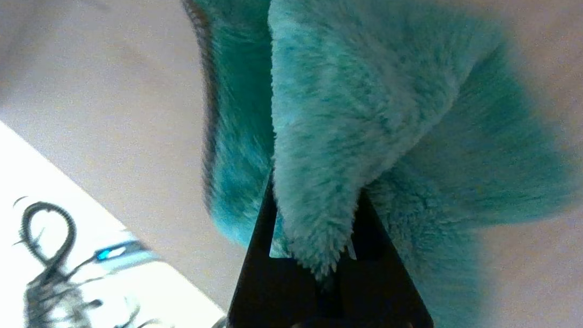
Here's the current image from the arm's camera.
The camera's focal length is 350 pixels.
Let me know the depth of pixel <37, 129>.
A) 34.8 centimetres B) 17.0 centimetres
B)
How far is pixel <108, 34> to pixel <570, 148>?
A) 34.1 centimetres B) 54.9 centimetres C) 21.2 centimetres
C)
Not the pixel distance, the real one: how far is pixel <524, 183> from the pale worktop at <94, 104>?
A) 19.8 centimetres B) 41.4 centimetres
A)
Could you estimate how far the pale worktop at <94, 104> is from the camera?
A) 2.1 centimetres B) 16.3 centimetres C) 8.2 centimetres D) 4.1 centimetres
B)
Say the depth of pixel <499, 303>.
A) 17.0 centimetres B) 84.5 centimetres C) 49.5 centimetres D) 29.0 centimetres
A)
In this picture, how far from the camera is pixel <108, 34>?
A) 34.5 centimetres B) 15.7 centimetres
B)
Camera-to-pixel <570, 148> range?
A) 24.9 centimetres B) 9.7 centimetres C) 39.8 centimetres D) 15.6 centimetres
D)
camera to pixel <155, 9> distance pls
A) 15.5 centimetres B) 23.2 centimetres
A)
